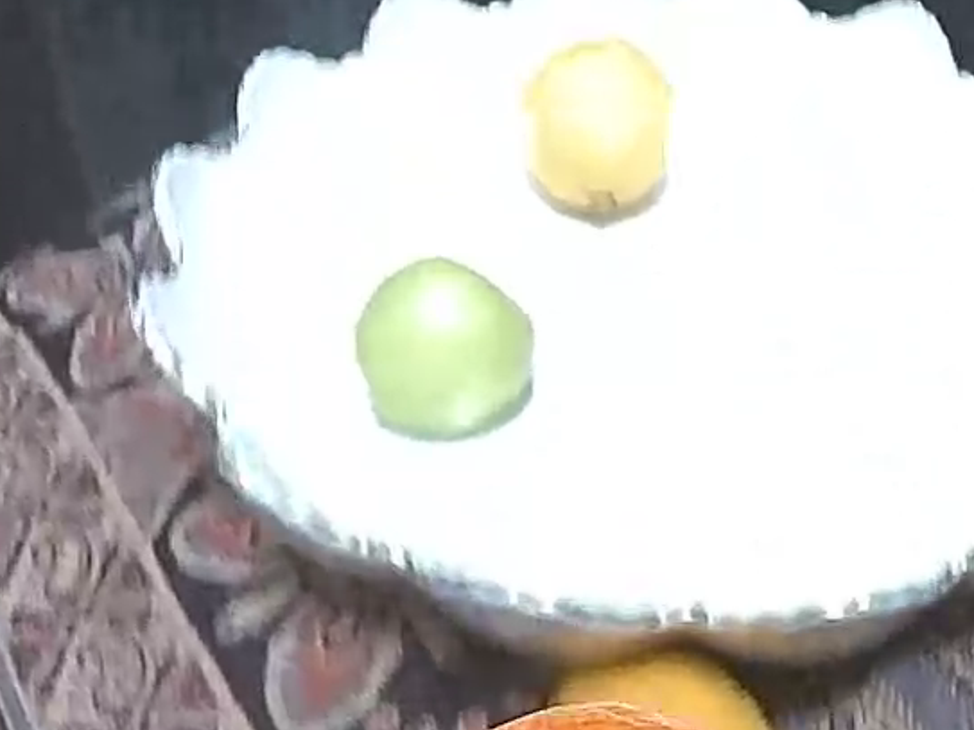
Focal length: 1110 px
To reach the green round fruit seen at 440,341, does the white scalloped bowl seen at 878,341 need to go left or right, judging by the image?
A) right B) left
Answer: B
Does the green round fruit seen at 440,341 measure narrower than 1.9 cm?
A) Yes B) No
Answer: B
